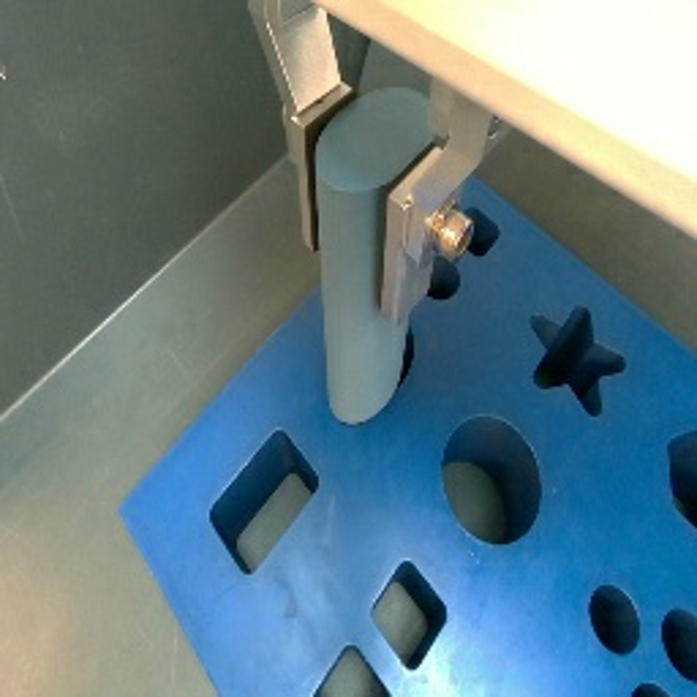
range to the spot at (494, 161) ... 0.299 metres
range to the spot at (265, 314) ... 0.281 metres
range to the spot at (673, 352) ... 0.207 metres
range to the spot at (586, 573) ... 0.171 metres
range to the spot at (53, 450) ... 0.250 metres
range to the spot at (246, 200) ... 0.321 metres
